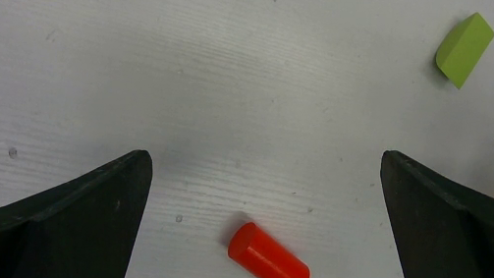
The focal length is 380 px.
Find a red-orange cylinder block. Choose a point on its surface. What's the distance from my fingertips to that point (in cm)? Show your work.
Where the fingertips would meet: at (262, 178), depth: about 14.8 cm
Red-orange cylinder block: at (253, 249), depth: about 22.0 cm
Ahead = object depth - fingertip depth = 22.0 - 14.8 = 7.2 cm
Right of the fingertips: about -0.9 cm
Down from the fingertips: about 5.3 cm
Distance = sqrt(ahead^2 + right^2 + down^2) = sqrt(7.2^2 + (-0.9)^2 + 5.3^2) = 9.0 cm
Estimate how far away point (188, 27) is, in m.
0.216
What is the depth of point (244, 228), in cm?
23.4
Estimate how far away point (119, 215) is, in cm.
12.1
